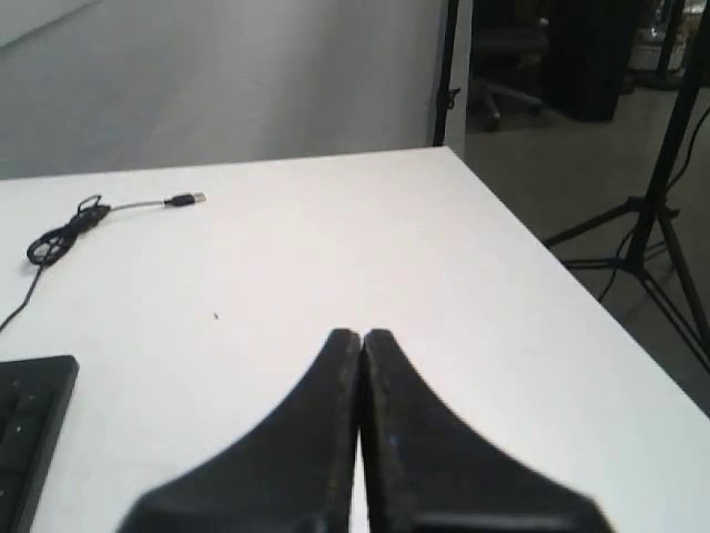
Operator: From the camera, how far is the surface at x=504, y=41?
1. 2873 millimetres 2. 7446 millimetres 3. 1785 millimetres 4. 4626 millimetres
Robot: 1.
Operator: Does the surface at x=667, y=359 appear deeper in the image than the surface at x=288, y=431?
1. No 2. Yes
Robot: 2.
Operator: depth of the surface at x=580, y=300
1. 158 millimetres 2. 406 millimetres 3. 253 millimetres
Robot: 2.
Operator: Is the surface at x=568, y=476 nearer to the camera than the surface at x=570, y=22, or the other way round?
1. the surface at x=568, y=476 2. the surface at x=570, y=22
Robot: 1.
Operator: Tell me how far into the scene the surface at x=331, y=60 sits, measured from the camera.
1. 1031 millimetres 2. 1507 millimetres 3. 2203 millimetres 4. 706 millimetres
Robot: 1.
